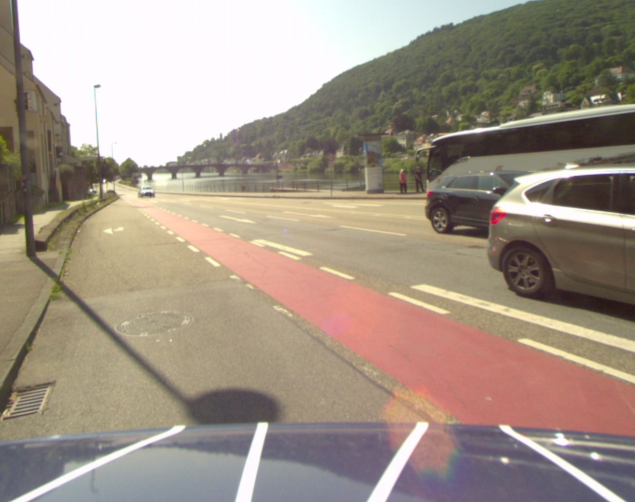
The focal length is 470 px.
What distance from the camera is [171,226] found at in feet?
57.0

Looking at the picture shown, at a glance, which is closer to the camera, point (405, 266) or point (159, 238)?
point (405, 266)

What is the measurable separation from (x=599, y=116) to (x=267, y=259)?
1433cm

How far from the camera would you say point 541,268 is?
5712mm

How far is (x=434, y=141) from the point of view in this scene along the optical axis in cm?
2389

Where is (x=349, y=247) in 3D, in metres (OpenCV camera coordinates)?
(0.68, -0.12, 11.12)

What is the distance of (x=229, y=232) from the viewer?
14.8m

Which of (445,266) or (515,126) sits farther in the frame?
(515,126)

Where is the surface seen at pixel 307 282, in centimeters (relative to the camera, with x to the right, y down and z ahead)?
(-19, 47, 768)

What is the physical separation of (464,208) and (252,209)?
50.8 feet

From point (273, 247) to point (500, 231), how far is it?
6.04m

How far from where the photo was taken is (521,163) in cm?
2020

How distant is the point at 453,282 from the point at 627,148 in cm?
1325

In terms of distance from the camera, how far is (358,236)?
12908mm

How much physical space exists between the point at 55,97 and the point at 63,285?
6938cm

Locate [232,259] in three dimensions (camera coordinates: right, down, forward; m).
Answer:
(-1.81, 0.16, 9.81)

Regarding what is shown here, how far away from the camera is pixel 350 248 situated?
1080 centimetres

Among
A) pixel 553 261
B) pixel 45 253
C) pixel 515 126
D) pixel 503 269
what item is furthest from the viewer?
pixel 515 126

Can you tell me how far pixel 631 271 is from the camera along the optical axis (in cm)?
492

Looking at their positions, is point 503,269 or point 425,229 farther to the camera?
point 425,229

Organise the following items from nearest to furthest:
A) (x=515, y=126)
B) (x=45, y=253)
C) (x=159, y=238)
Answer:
(x=45, y=253)
(x=159, y=238)
(x=515, y=126)

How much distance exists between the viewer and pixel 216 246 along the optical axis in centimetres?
1198

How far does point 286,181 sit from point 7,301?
4104 cm
